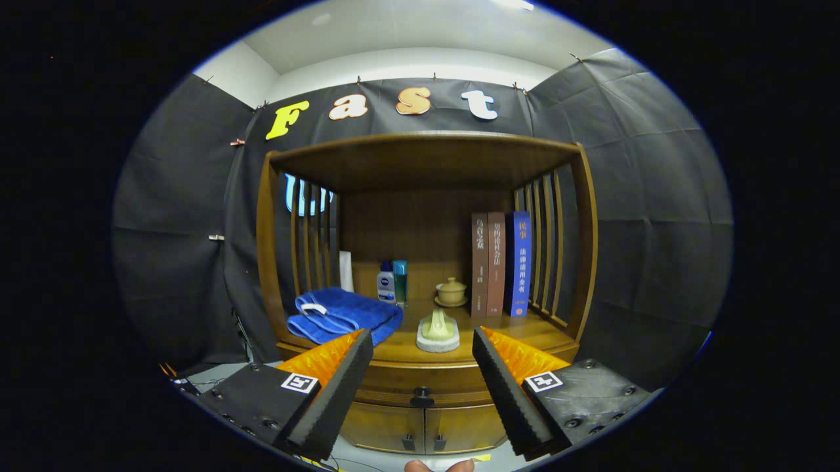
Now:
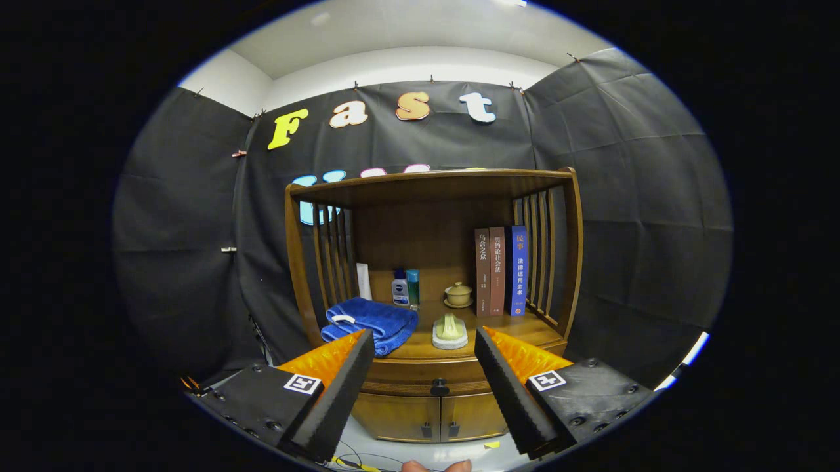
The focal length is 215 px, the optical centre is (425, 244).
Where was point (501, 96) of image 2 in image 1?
[504, 95]
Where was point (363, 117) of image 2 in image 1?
[363, 109]
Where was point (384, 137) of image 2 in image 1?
[382, 129]
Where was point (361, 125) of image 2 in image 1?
[360, 118]
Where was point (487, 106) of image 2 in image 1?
[489, 104]
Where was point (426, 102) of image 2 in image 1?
[427, 97]
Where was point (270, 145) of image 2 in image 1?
[268, 135]
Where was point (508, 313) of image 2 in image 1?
[507, 314]
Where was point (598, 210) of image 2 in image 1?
[603, 209]
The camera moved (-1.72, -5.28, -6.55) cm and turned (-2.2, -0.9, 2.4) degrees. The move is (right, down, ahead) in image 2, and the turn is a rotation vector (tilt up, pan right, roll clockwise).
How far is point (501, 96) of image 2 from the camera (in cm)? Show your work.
In image 1: (504, 95)
Lens distortion: too large to triangulate
Depth by eye ≈ 99.8 cm
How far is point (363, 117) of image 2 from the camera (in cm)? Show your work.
In image 1: (363, 109)
Lens distortion: too large to triangulate
Depth by eye ≈ 97.0 cm
